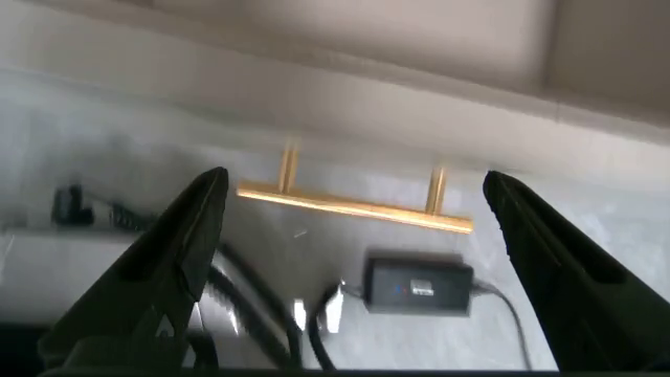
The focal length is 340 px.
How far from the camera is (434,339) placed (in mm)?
695

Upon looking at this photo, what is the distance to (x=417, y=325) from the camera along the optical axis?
27.06 inches

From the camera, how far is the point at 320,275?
649 mm

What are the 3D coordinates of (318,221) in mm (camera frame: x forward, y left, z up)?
(639, 28, -63)

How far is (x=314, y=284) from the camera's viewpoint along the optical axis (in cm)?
64.9

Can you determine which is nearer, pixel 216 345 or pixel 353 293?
pixel 216 345

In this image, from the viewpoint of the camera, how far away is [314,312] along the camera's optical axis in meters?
0.655

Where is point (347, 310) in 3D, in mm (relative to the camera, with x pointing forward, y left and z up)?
(663, -26, -239)

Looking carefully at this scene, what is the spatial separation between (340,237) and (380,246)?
80 mm

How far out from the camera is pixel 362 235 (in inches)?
25.72

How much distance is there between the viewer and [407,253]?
0.671m

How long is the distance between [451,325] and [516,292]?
15.7 cm

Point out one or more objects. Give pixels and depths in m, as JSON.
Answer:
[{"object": "black power adapter", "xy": [419, 283], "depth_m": 0.651}]

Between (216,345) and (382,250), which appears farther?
(382,250)

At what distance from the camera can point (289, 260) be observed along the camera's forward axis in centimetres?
63.7

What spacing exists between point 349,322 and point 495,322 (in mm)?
311

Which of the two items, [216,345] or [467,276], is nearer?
[216,345]

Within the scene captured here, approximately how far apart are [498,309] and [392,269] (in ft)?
0.862
